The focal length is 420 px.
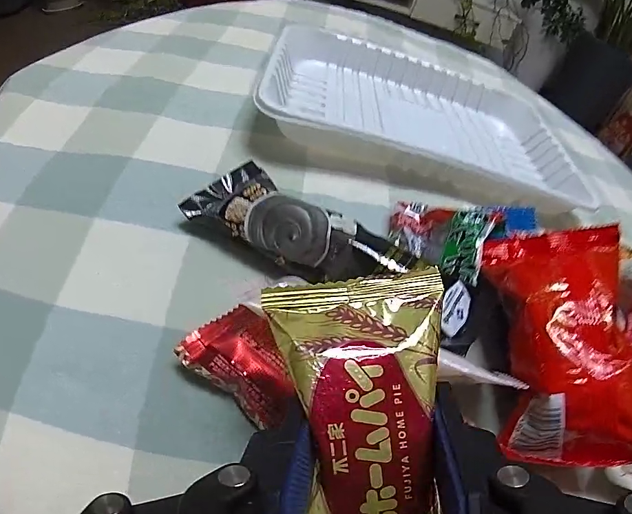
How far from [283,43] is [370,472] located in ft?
1.094

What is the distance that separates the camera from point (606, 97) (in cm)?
183.9

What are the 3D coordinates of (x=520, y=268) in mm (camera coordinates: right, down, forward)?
(92, 4, 176)

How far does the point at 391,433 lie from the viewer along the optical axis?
0.317 feet

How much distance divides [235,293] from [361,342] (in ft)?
0.325

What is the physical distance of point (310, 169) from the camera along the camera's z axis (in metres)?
0.269

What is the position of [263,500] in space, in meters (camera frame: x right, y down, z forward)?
(-0.011, 0.046, 0.071)

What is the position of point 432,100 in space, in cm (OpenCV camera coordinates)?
(11.3, -15.9, 39.7)

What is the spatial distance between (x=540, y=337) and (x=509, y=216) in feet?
0.354

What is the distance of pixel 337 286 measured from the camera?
117 mm

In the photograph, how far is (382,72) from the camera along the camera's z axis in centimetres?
39.9

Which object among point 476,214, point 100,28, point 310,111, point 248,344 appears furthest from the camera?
point 100,28

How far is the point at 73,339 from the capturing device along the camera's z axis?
0.509 feet

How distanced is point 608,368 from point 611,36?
244.6 centimetres

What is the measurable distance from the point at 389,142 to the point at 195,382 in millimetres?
182

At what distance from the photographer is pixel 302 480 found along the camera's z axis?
0.086m

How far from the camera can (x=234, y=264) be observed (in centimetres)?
20.2

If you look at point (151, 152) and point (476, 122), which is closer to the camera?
point (151, 152)

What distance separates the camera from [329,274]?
0.597 ft

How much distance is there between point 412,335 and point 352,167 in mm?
192

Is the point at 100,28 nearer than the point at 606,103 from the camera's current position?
Yes

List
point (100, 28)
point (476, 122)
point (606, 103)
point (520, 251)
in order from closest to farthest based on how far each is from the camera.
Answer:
point (520, 251), point (476, 122), point (100, 28), point (606, 103)

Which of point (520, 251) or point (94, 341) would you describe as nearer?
point (94, 341)
